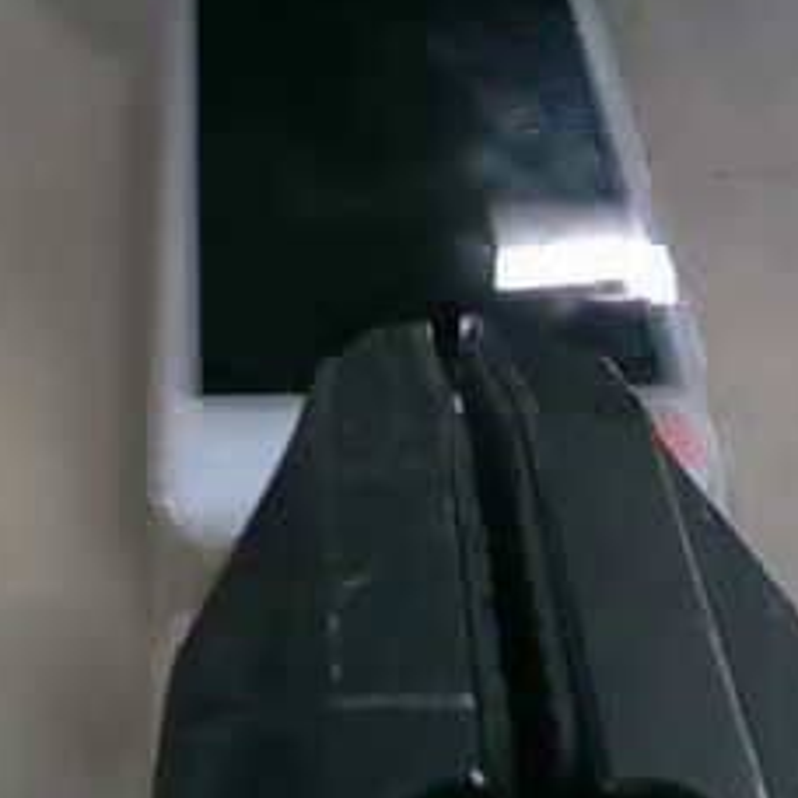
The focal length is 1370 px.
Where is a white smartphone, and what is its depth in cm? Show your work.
Position in the image: (404, 141)
Edges: (166, 197), (639, 146)
Span in the image = sqrt((639 - 166)**2 + (197 - 146)**2) = 476 px
Real span ~ 5.7 cm
Depth = focal length * real span / span in the image = 1370 * 5.7 / 476 = 16.4 cm
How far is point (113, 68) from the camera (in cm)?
19.5
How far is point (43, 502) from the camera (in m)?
0.14
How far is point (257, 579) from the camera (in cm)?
6.8
